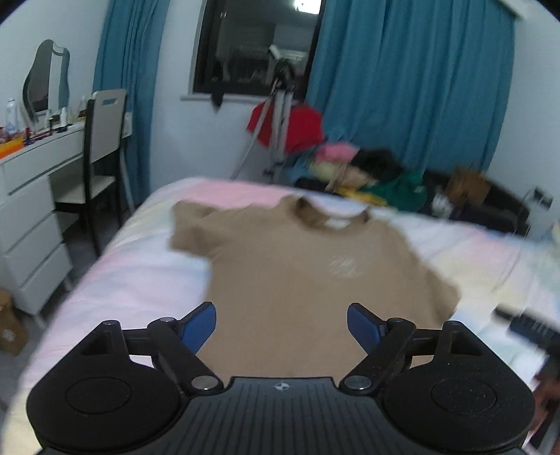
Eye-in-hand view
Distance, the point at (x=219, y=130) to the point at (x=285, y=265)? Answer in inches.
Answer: Around 56 in.
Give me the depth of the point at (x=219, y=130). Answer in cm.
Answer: 156 cm.
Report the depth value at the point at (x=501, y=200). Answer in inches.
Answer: 52 in, roughly.
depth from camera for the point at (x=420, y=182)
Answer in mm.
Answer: Maybe 1320 mm.
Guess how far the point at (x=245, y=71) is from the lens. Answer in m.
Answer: Depth: 1.46 m.
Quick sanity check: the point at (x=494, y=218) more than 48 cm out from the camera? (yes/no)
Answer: yes
